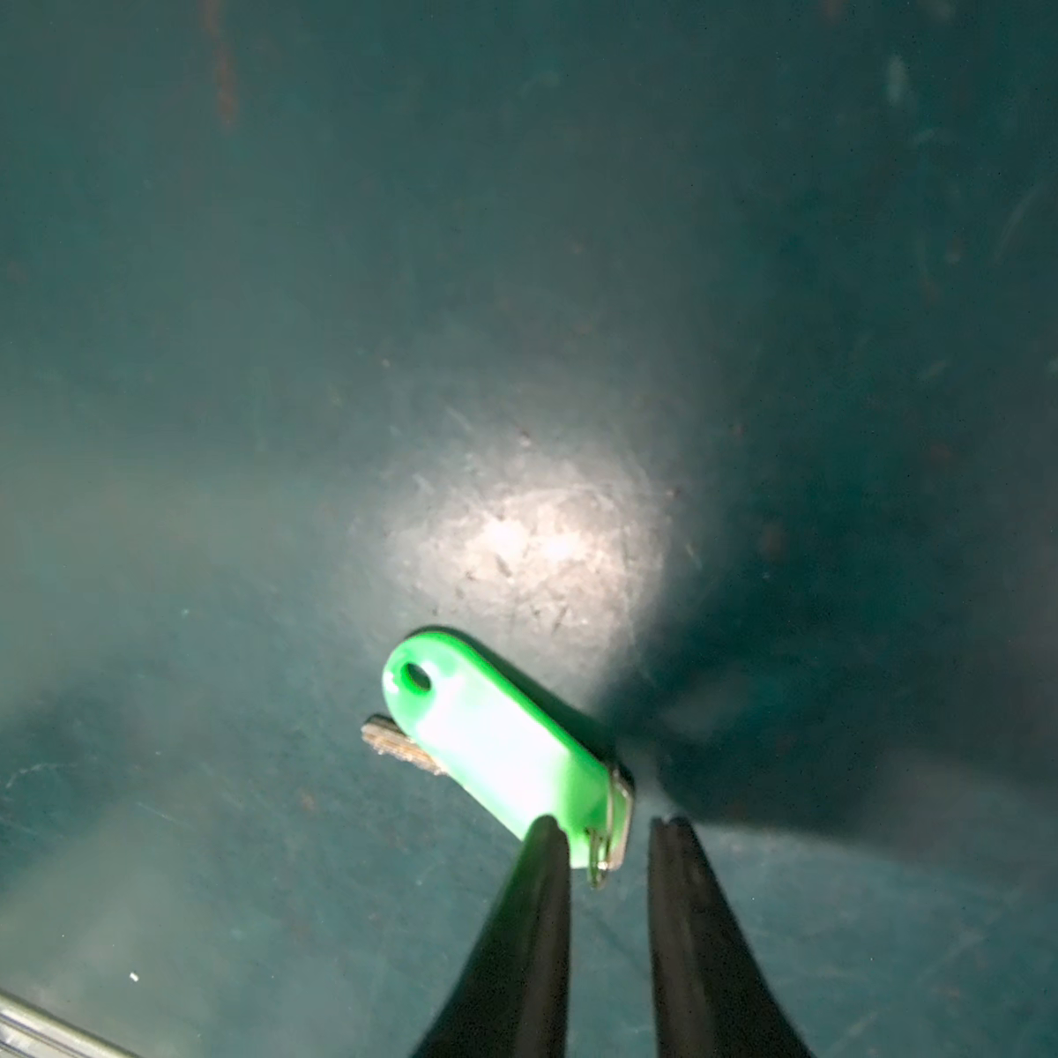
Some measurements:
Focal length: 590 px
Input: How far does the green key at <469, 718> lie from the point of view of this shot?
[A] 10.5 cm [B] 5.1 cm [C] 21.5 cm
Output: A
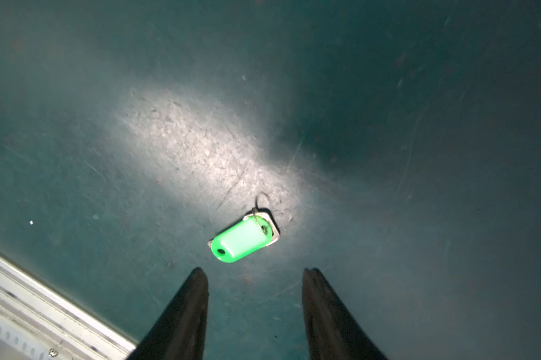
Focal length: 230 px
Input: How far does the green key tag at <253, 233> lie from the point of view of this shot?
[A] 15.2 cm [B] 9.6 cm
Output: A
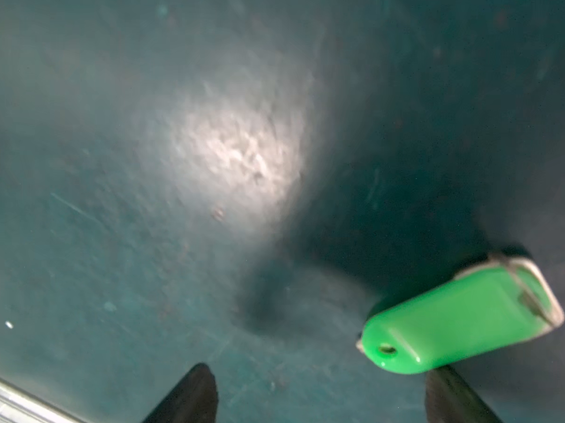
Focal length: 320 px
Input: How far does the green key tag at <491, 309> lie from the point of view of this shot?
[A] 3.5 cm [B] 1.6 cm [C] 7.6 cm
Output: C
